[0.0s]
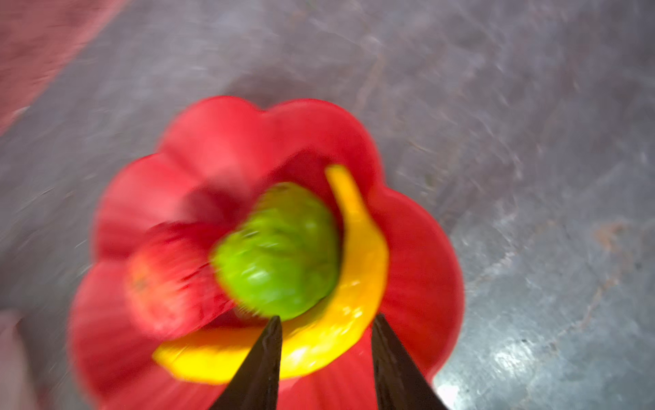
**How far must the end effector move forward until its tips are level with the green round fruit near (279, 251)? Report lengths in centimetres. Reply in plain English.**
3.0 centimeters ahead.

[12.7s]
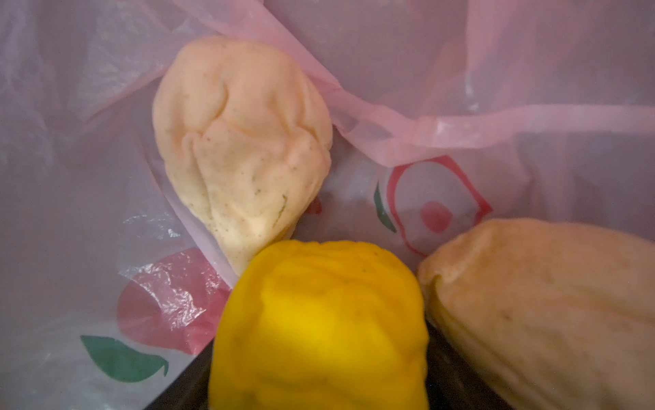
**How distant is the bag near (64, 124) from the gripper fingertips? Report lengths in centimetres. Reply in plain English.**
Something like 21.4 centimeters.

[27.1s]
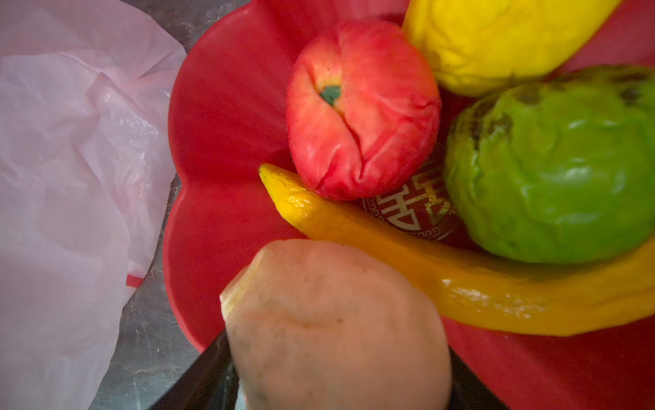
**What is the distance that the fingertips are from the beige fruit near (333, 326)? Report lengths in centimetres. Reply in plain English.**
3.6 centimeters, roughly.

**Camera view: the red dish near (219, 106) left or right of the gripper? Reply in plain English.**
That's left.

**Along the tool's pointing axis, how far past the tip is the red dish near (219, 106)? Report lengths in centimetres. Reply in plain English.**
Roughly 7.0 centimeters ahead of the tips.

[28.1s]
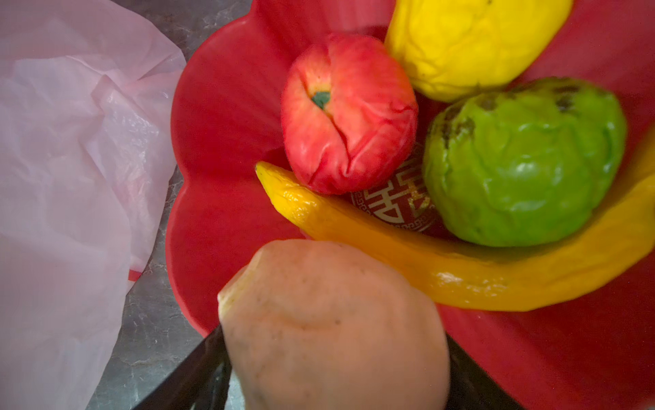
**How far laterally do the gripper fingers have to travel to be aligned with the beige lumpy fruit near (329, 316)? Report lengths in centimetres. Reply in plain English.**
Roughly 0.3 centimeters to the right.

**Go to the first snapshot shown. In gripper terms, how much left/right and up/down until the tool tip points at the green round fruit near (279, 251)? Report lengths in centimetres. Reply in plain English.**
The offset is 2.0 centimeters to the left and 1.4 centimeters up.

